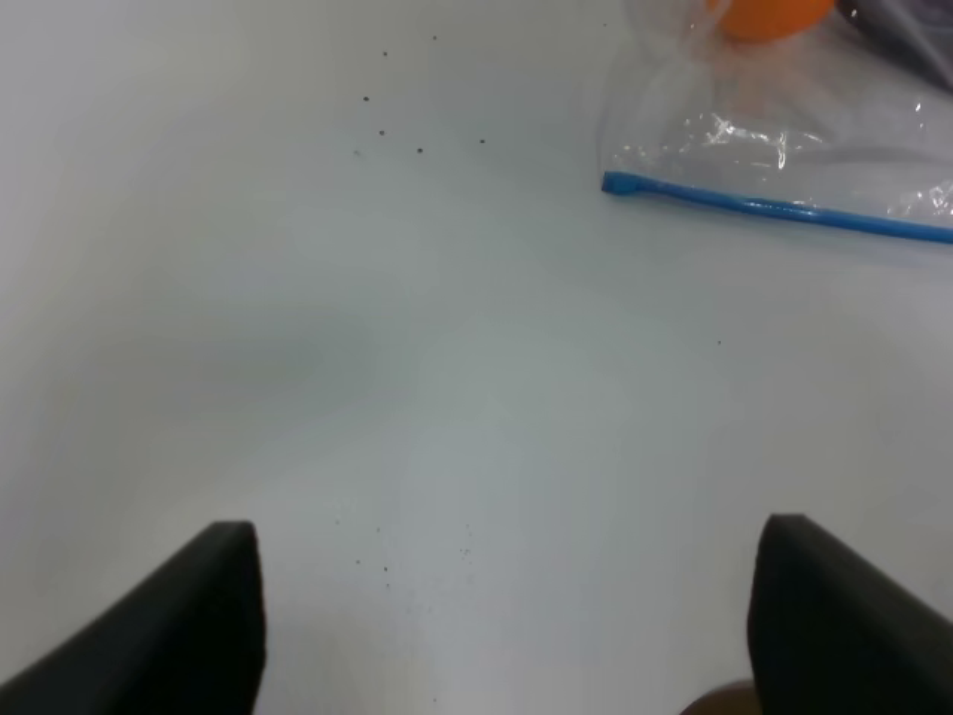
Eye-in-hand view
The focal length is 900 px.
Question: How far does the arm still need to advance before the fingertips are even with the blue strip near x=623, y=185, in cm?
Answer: about 35.7 cm

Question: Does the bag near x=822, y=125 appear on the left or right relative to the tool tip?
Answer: right

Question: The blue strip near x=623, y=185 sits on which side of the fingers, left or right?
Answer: right

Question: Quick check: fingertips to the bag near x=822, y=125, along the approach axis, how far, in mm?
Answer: about 397 mm

